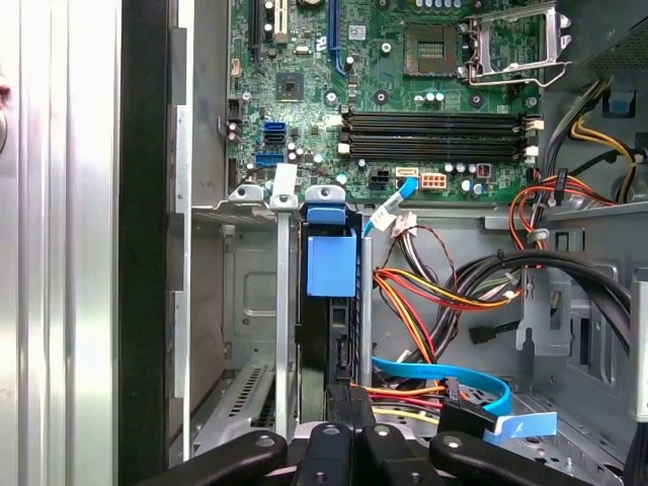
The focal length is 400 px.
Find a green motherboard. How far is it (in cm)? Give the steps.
Pixel: (349, 91)
Endpoints: (228, 101), (539, 101)
Size in the image = 539 - 228 = 311 px
Actual size ≈ 24.1 cm
Distance from the camera = focal length × actual size / size in the image = 400 × 24.1 / 311 = 31.0 cm
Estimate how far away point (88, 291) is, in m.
0.333
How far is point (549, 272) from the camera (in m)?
0.271
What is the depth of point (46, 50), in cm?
32.9
